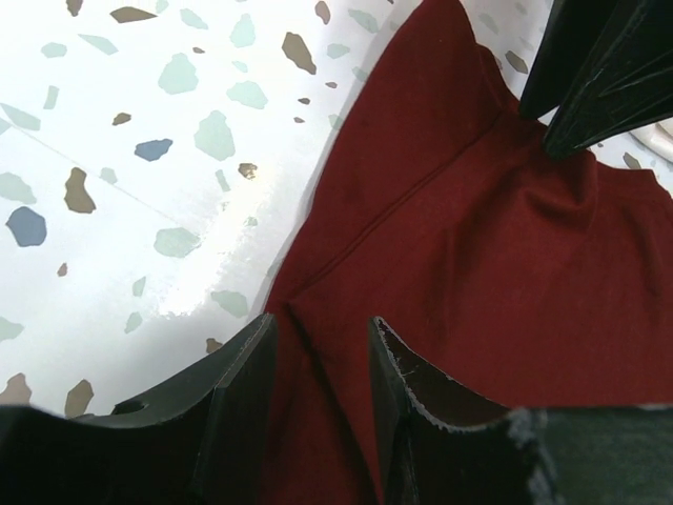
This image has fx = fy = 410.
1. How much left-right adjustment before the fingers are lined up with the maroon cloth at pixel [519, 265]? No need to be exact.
right 11 cm
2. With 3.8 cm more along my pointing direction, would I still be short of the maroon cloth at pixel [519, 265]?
yes
